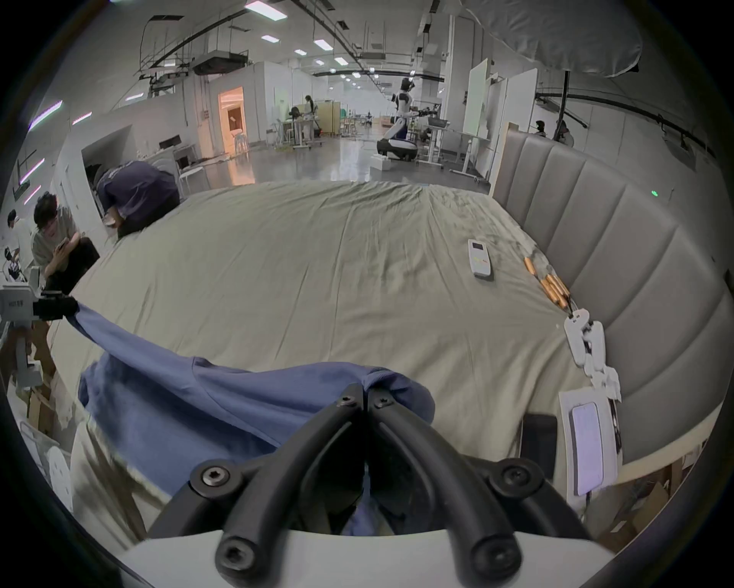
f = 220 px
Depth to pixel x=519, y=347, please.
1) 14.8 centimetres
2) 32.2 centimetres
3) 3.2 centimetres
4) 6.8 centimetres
2

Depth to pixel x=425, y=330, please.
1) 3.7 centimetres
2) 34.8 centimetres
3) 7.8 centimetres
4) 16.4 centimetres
2

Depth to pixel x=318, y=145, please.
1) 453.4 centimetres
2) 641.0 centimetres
1

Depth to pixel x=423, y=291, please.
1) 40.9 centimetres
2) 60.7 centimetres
1

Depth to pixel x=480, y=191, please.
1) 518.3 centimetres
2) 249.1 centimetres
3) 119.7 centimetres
2

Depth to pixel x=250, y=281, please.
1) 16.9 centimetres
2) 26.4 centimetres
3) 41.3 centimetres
3

